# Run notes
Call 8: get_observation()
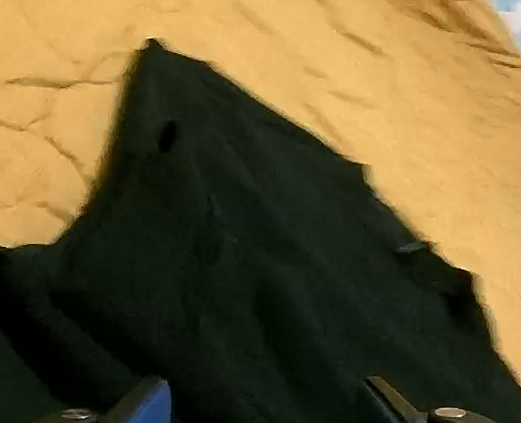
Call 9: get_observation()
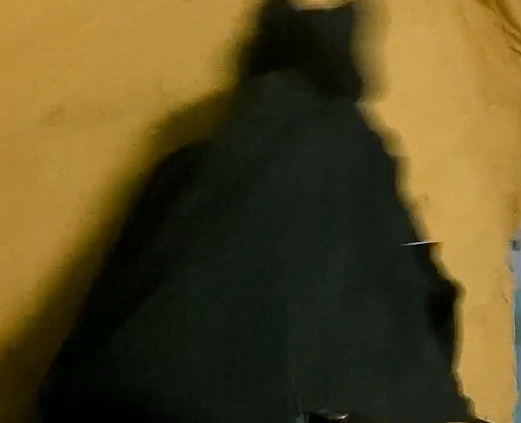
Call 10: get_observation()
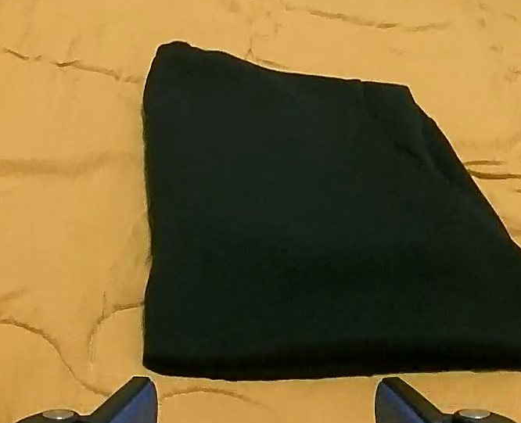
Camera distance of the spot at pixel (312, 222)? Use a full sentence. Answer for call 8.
Seen from the camera, the spot at pixel (312, 222) lies at a depth of 0.396 meters.
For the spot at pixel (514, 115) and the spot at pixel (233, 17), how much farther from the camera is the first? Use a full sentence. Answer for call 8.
The extra depth of the spot at pixel (514, 115) over the spot at pixel (233, 17) is 1.018 meters.
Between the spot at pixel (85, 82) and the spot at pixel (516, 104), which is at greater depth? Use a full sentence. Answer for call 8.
Of the spot at pixel (85, 82) and the spot at pixel (516, 104), the one with the larger depth is the spot at pixel (516, 104).
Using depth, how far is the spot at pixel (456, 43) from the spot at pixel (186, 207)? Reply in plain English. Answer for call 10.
Straight-line distance, the spot at pixel (456, 43) to the spot at pixel (186, 207): 0.609 meters.
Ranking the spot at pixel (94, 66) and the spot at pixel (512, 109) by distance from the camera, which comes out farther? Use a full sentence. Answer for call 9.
Comparing how far the spot at pixel (94, 66) and the spot at pixel (512, 109) are from the camera, the farther is the spot at pixel (512, 109).
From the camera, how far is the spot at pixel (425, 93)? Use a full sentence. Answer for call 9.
The spot at pixel (425, 93) has a depth from the camera of 0.763 meters.
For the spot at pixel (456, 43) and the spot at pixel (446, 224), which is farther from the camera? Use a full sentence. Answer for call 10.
Comparing the spot at pixel (446, 224) and the spot at pixel (456, 43), the more distant object is the spot at pixel (456, 43).
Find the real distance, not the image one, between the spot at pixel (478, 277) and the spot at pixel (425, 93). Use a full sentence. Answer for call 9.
From the spot at pixel (478, 277) to the spot at pixel (425, 93) it is 0.344 meters.
